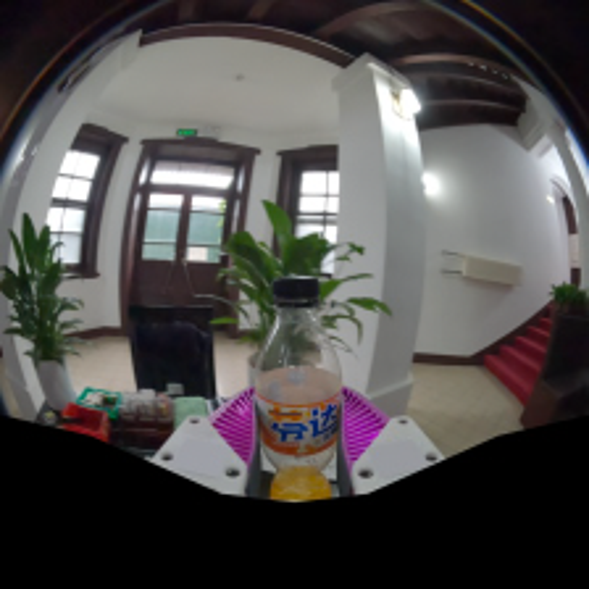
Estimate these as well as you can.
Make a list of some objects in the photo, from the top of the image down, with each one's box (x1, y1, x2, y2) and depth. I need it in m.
- wall lamp: [421, 174, 442, 197], 2.648 m
- brown wooden door: [131, 181, 234, 316], 3.311 m
- black office chair: [129, 308, 216, 400], 0.850 m

